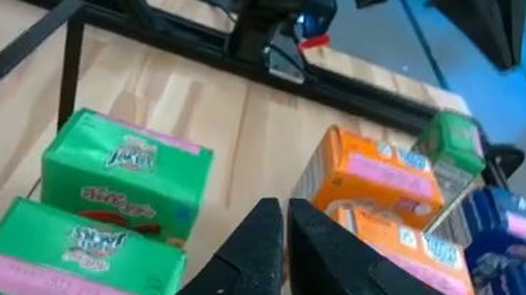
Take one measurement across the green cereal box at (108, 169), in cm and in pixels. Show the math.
Actual span ≈ 7.2 cm
Endpoints: (46, 150), (202, 200)
Apparent span = √((202 − 46)² + (200 − 150)²) = 164 px
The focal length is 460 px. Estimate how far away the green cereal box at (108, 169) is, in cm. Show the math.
Depth = focal length × actual span ÷ apparent span = 460 × 7.2 ÷ 164 = 20.2 cm
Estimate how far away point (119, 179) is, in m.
0.204
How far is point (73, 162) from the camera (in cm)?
20.2
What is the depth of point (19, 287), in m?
0.155
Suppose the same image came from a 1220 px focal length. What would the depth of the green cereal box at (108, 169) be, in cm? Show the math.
Depth = focal length × actual span ÷ apparent span = 1220 × 7.2 ÷ 164 = 53.6 cm
